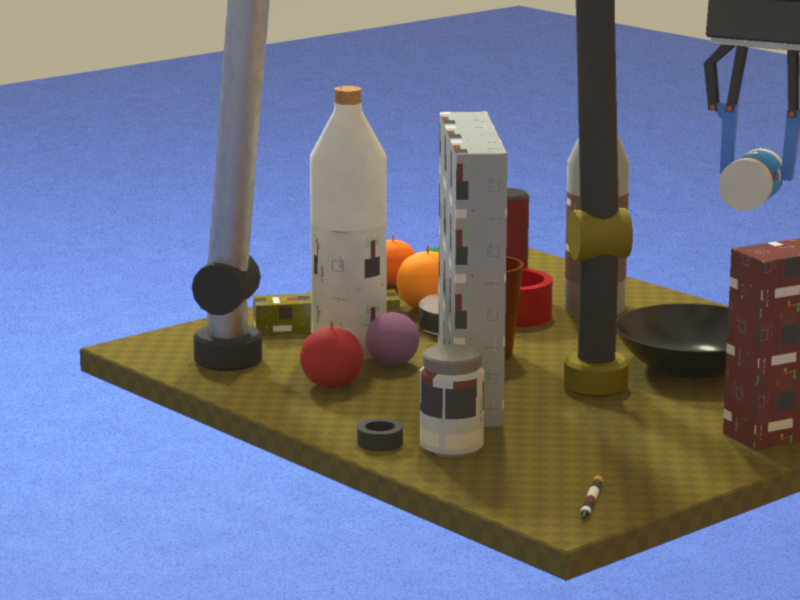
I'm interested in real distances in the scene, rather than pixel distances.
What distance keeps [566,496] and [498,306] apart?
24.6cm

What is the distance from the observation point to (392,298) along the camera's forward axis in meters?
2.743

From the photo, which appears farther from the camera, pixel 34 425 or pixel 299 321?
pixel 34 425

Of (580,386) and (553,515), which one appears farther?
(580,386)

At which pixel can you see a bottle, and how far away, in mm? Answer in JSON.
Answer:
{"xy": [751, 179], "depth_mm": 1926}

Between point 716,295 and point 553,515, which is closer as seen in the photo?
point 553,515

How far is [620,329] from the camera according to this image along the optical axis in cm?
262.3

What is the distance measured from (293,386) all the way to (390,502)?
0.302 m

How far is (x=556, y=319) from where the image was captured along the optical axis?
2792 mm

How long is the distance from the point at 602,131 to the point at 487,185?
18.4 cm

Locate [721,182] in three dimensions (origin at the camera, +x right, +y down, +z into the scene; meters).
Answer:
(0.273, -0.100, 1.934)

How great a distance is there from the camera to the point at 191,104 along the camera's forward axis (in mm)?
7111

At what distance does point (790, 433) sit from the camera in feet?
7.793

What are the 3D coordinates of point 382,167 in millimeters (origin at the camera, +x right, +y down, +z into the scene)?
(-20, -151, 2599)

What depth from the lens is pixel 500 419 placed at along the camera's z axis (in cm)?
242.4

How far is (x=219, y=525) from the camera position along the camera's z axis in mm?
3860

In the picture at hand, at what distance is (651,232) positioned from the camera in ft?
18.587

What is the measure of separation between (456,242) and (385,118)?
458.4 cm
